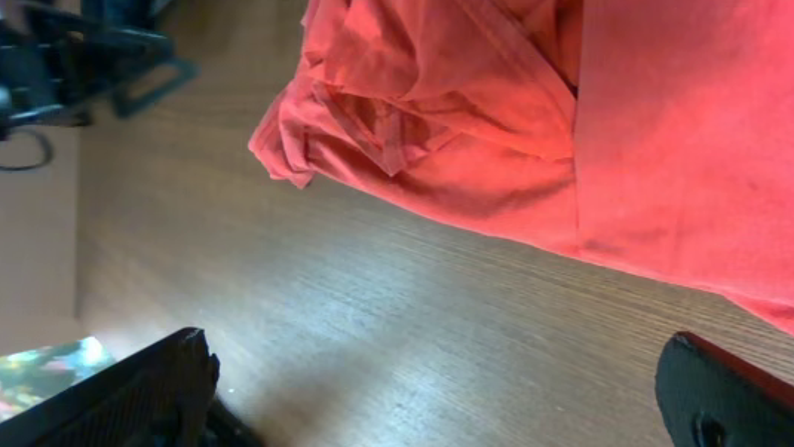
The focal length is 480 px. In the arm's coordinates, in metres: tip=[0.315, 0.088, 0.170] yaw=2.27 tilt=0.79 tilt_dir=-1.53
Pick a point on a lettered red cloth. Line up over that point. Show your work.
Lettered red cloth: at (714, 177)
Spot straight below the gripper: (653, 261)
Offset right in the picture ~ 0.024 m
Offset up in the picture ~ 0.038 m
Picture right, in the arm's axes = (cos(yaw), sin(yaw)) = (cos(2.27), sin(2.27)) = (-0.644, 0.765)
Picture up, in the arm's axes = (-sin(yaw), cos(yaw)) = (-0.765, -0.644)
Move = offset right * picture right + offset up * picture up = 0.024 * (-0.644, 0.765) + 0.038 * (-0.765, -0.644) = (-0.045, -0.006) m
Target = tip + move = (0.315, 0.088) + (-0.045, -0.006) = (0.270, 0.082) m
Length of the move = sqrt((-0.045)**2 + (-0.006)**2) = 0.045 m
Already lined up (within 0.02 m)? 0.045 >= 0.02, so no
